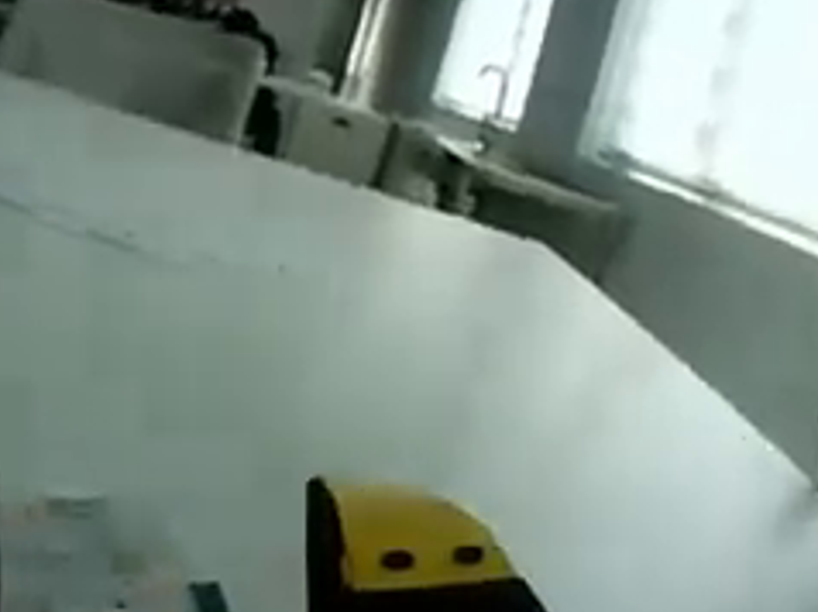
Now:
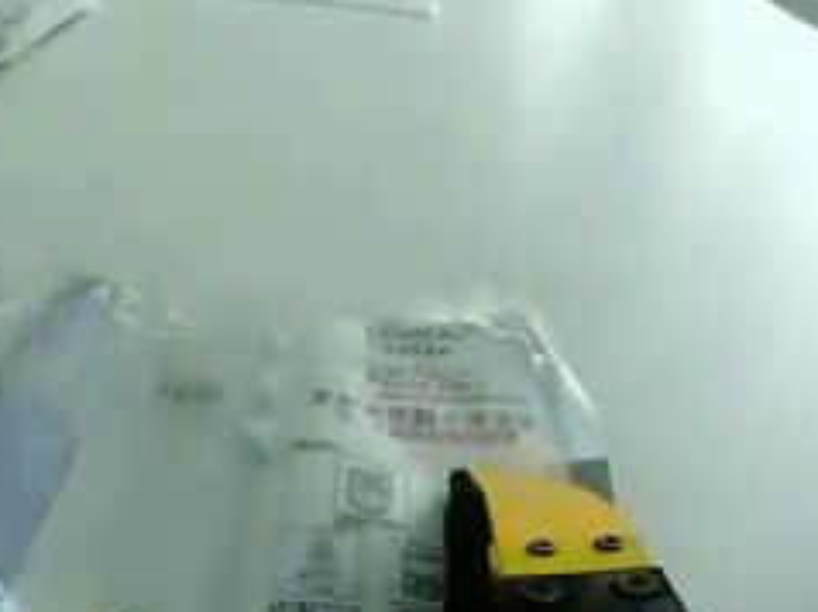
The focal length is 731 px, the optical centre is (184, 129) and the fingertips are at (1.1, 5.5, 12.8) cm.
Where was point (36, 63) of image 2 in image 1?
out of view
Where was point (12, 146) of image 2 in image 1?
out of view
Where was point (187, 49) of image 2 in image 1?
[10, 277]
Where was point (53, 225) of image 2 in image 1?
out of view
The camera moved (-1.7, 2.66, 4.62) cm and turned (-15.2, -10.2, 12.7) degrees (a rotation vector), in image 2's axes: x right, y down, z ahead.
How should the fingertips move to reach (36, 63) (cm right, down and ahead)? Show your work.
Same point in image 1: out of view, so can't triangulate
Depth by eye: about 33.1 cm
Right of the camera = (x - centre x) * depth / focal length = (36 - 184) * 33.1 / 731 = -6.7 cm
Down from the camera = (y - centre y) * depth / focal length = (63 - 129) * 33.1 / 731 = -3.0 cm
From the fingertips = (right, down, depth) - fingertips = (-6.7, -3.0, 33.1) - (1.1, 5.5, 12.8) = (-7.8, -8.5, 20.3) cm
Would closing now pinch that exact spot? no
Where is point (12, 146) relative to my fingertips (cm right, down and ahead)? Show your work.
Same point in image 1: out of view, so can't triangulate
Depth by eye: about 25.4 cm
Right of the camera = (x - centre x) * depth / focal length = (12 - 184) * 25.4 / 731 = -6.0 cm
Down from the camera = (y - centre y) * depth / focal length = (146 - 129) * 25.4 / 731 = 0.6 cm
From the fingertips = (right, down, depth) - fingertips = (-6.0, 0.6, 25.4) - (1.1, 5.5, 12.8) = (-7.1, -4.9, 12.6) cm
Would closing now pinch that exact spot? no
